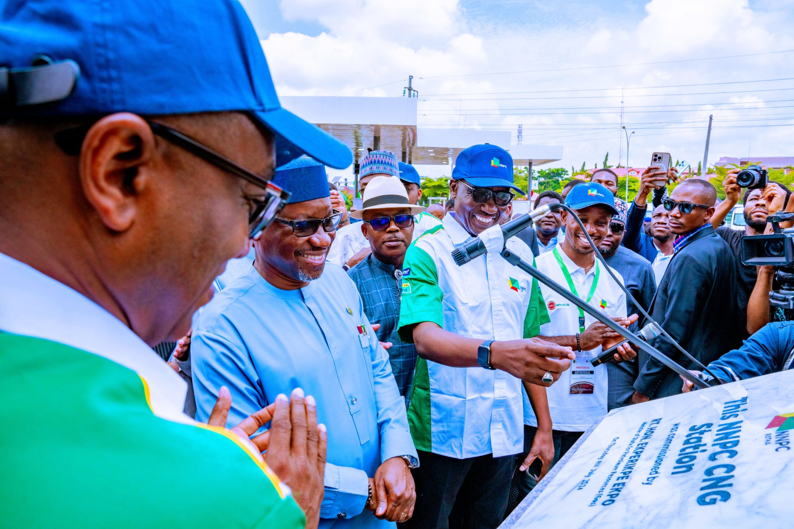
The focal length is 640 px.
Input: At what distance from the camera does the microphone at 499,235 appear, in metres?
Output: approximately 1.37 m
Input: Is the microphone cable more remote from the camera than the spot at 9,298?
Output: yes
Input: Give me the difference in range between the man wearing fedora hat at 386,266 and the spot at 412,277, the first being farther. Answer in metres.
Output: approximately 0.61 m
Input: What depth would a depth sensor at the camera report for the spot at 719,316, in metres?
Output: approximately 2.72 m
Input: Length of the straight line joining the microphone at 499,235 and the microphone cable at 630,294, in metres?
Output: approximately 0.35 m
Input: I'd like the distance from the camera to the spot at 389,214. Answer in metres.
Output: approximately 2.73 m
